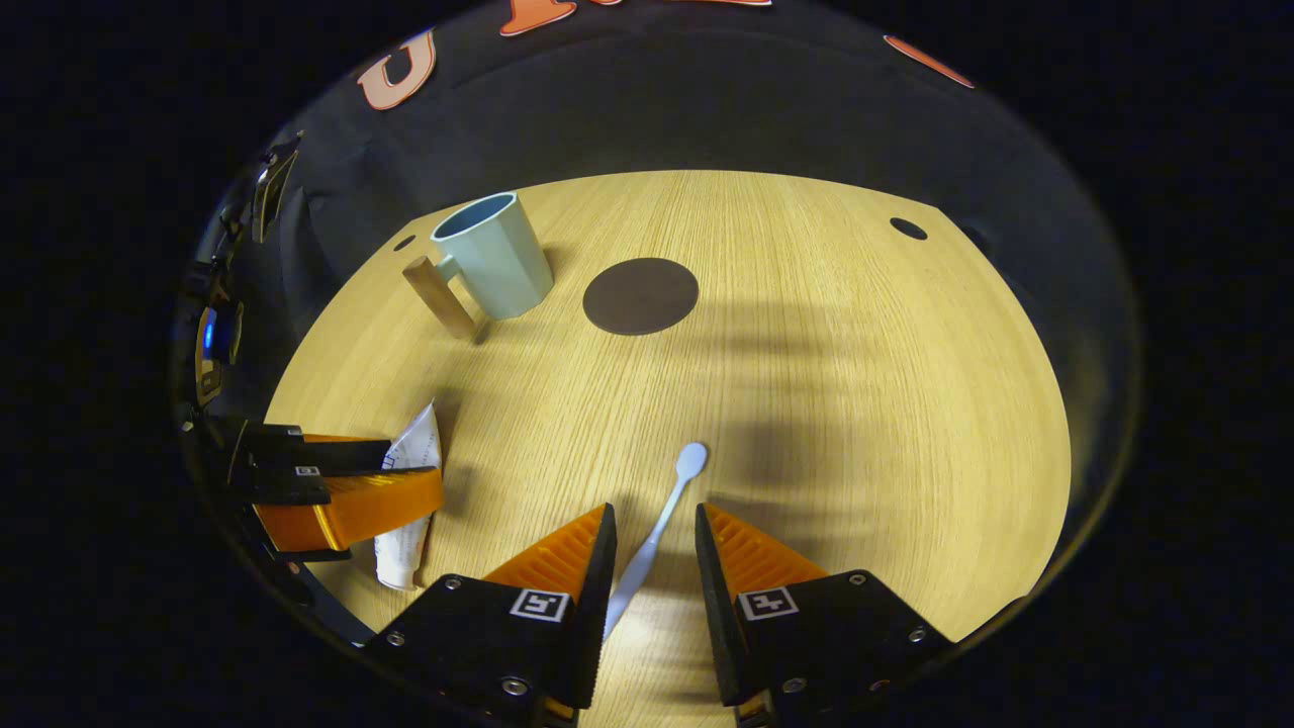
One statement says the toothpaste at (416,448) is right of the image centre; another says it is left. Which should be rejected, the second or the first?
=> the first
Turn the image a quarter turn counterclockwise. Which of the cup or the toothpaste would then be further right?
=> the toothpaste
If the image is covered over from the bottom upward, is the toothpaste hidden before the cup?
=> yes
